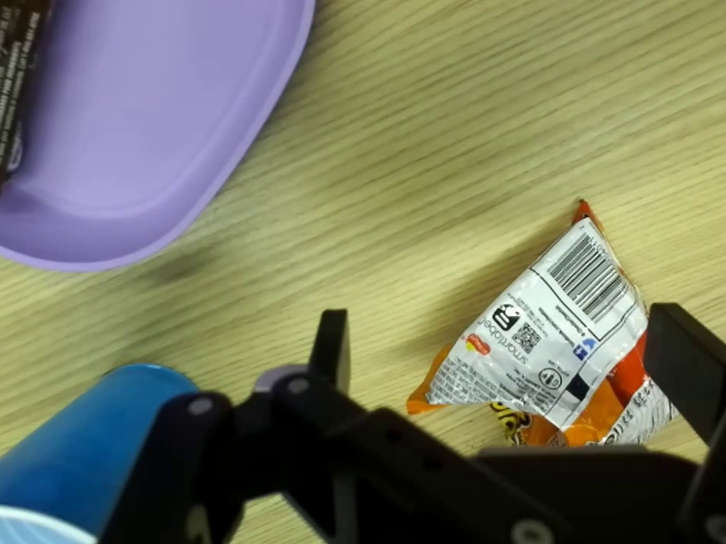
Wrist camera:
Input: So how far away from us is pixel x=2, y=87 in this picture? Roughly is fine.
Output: ~21 cm
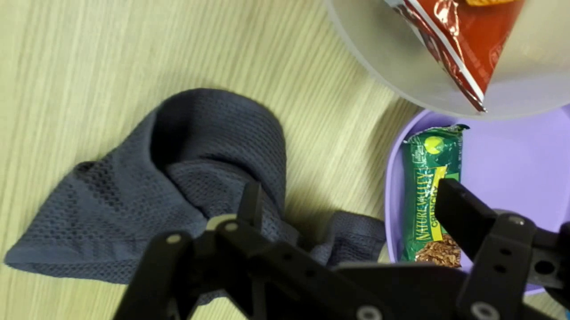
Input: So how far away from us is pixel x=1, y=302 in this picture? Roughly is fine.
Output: ~33 cm
